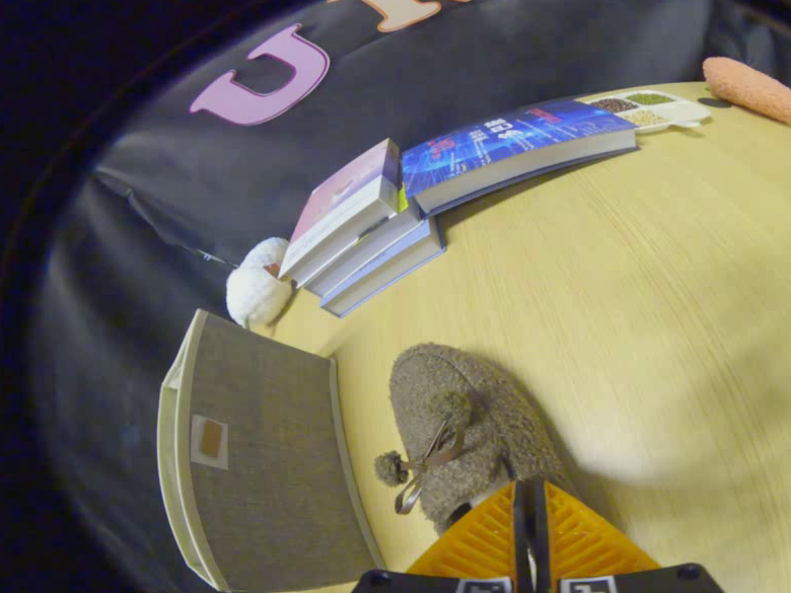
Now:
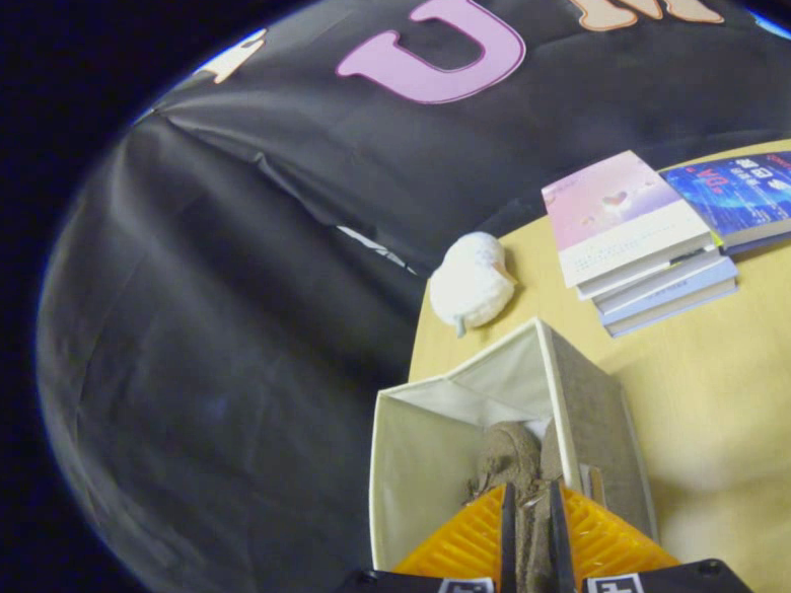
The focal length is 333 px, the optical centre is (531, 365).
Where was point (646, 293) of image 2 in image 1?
[350, 271]
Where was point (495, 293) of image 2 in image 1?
[268, 291]
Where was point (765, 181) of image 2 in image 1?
[495, 135]
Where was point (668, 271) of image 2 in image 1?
[362, 245]
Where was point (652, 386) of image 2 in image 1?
[357, 361]
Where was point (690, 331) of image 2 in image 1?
[393, 302]
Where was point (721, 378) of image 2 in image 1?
[411, 344]
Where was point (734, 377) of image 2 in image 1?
[422, 342]
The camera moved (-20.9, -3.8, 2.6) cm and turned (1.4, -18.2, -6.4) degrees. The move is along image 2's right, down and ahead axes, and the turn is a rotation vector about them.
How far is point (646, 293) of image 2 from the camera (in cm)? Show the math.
Match in image 1: (350, 271)
Lens distortion: too large to triangulate
Depth by eye ≈ 35.1 cm
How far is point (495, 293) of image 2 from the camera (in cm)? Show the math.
Match in image 1: (268, 291)
Lens distortion: too large to triangulate
Depth by eye ≈ 48.8 cm
